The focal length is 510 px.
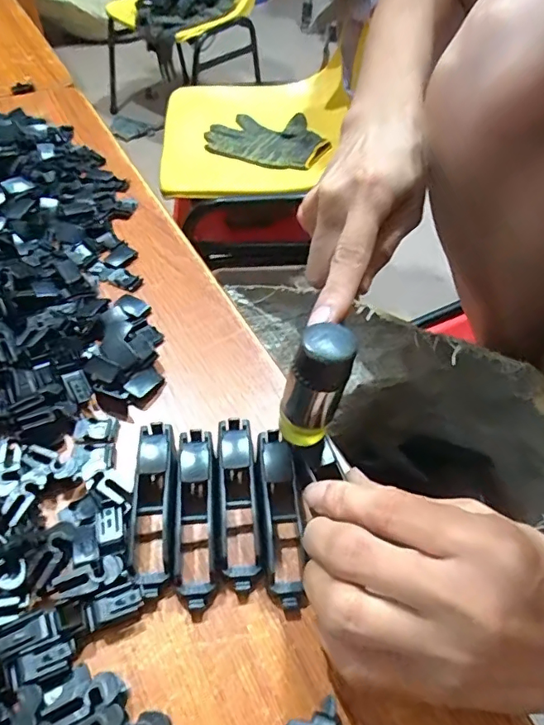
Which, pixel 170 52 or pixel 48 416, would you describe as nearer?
pixel 48 416

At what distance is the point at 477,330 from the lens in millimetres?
391

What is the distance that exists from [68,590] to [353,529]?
113mm

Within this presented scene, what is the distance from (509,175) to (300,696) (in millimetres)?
242

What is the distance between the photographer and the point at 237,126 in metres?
0.90

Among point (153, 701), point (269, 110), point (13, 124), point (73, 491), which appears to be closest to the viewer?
point (153, 701)

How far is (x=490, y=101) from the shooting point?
0.23 m

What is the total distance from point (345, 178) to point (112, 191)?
199mm

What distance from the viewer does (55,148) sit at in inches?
15.67

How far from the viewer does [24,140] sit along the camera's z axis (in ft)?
1.28

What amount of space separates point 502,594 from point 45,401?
0.679ft

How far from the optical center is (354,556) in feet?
0.53

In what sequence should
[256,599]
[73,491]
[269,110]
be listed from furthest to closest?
1. [269,110]
2. [73,491]
3. [256,599]

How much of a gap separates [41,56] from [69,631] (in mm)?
559

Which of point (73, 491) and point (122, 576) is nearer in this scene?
point (122, 576)

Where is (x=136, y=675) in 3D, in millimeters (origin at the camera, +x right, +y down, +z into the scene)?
(-50, 115, 187)

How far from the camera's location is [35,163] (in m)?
0.37

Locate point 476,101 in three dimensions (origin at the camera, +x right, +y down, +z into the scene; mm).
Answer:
(93, -119, 230)

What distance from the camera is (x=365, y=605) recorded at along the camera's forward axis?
158 mm

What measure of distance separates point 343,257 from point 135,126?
1.73 metres

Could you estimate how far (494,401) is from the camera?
0.37 m

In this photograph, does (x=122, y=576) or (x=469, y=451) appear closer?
(x=122, y=576)

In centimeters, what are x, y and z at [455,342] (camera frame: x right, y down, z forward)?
(12.1, -1.3, 33.3)
